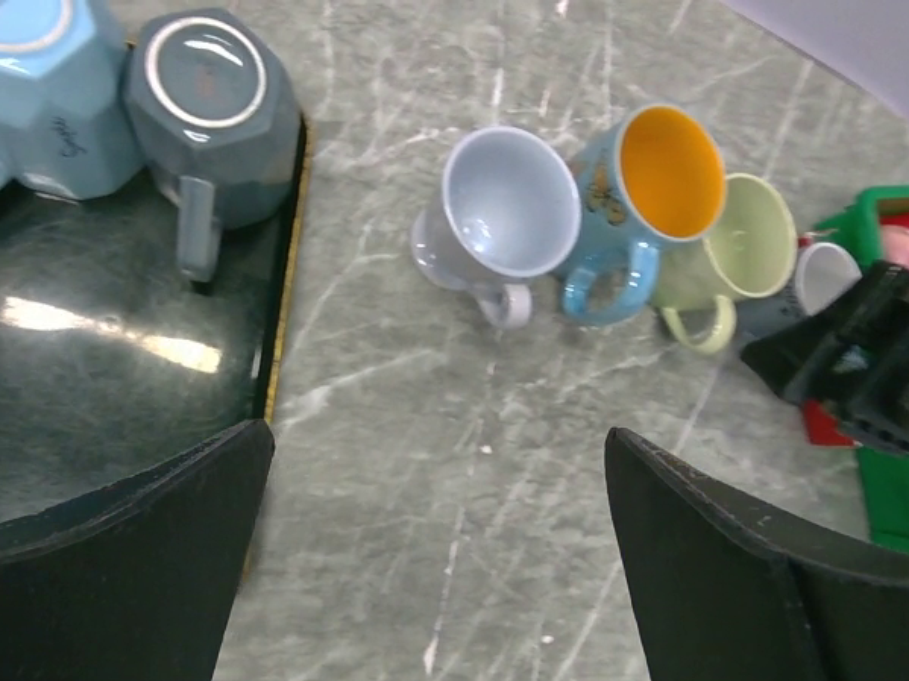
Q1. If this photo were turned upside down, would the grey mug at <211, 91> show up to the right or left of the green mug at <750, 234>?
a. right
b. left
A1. a. right

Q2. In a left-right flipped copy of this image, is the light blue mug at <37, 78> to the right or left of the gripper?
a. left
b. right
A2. b. right

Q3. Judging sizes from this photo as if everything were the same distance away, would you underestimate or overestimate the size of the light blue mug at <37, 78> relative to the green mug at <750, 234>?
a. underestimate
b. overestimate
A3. b. overestimate

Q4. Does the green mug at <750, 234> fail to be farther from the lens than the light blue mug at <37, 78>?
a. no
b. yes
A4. a. no

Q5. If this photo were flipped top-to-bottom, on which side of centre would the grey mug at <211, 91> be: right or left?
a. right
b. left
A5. b. left

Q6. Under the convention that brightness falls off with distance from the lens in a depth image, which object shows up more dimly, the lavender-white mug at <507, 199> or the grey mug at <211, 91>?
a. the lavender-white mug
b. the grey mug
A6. a. the lavender-white mug

